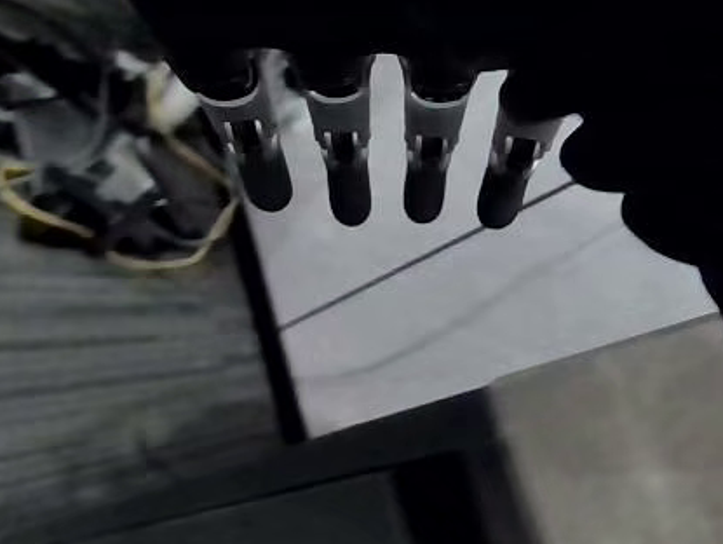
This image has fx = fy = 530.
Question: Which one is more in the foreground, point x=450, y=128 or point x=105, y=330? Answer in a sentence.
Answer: Of point x=450, y=128 and point x=105, y=330, the lower depth value goes to point x=450, y=128.

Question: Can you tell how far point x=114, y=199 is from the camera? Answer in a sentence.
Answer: In this image, the depth of point x=114, y=199 is roughly 795 mm.

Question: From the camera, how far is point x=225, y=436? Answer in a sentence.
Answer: From where the picture was taken, point x=225, y=436 is about 814 mm away.

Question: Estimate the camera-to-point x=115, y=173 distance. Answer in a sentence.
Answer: Point x=115, y=173 lies at roughly 806 mm from the camera.

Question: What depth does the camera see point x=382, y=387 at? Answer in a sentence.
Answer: The range from the camera to point x=382, y=387 is 829 mm.

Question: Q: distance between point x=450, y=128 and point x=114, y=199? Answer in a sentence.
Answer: Measured in 3D, the distance from point x=450, y=128 to point x=114, y=199 is 755 mm.

